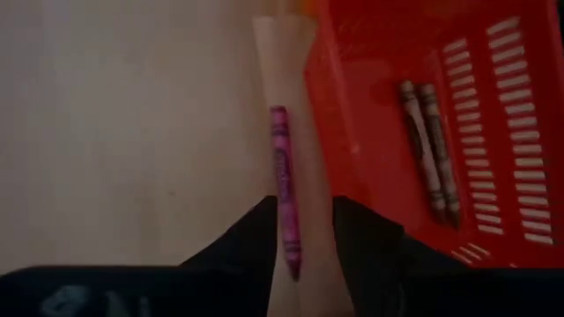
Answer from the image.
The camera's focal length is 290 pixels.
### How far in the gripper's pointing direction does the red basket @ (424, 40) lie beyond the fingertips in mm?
77 millimeters

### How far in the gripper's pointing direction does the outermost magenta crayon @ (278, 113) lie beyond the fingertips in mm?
56 millimeters

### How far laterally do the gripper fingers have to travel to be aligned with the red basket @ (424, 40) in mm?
right 69 millimeters

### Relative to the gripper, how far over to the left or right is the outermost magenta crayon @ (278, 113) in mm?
left 13 millimeters

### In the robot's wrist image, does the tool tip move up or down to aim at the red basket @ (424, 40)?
up

